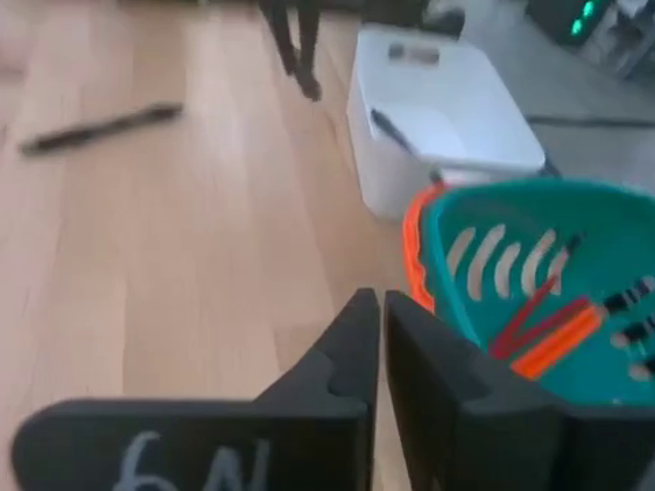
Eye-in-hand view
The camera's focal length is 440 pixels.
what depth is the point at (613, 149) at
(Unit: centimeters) 212.2
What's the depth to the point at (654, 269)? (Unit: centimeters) 33.0
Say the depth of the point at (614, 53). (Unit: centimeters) 283.0
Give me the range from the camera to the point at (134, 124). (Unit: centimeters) 39.3
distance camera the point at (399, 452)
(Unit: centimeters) 26.6
